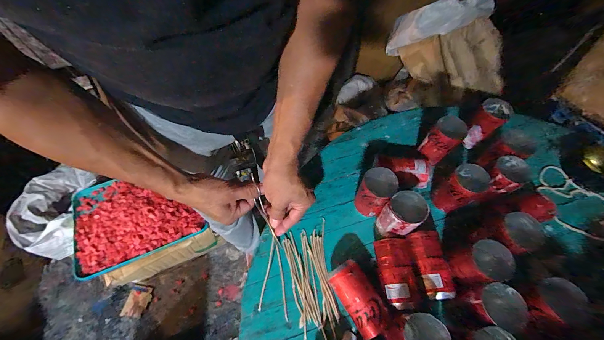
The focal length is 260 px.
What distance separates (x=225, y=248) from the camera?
117.2 cm

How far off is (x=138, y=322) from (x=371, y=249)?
1078 mm

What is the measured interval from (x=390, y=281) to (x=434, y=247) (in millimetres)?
84

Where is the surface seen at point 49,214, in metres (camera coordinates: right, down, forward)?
(-1.052, 0.185, 1.076)

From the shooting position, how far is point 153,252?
89.3cm

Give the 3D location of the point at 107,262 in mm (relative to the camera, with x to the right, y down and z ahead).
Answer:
(-662, 316, 877)

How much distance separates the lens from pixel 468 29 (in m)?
1.01

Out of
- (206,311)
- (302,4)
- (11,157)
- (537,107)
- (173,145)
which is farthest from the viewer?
(11,157)

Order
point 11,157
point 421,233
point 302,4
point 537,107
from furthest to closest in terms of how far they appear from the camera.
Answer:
point 11,157
point 537,107
point 421,233
point 302,4

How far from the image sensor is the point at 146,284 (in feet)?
3.59

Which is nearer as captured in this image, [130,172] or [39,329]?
[130,172]

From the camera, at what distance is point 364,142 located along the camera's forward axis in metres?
0.55

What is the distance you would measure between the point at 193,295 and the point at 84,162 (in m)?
0.93

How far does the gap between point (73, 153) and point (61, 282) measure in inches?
48.48

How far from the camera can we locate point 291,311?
0.39m

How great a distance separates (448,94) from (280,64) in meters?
1.00

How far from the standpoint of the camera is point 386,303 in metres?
0.36

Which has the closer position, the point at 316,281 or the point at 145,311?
the point at 316,281

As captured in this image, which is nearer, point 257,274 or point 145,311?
point 257,274

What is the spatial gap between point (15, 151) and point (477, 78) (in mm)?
2090

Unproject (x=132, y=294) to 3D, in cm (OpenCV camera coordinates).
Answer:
(-70.4, 51.7, 107.4)

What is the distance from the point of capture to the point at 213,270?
1130 mm

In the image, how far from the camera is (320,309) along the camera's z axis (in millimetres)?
392
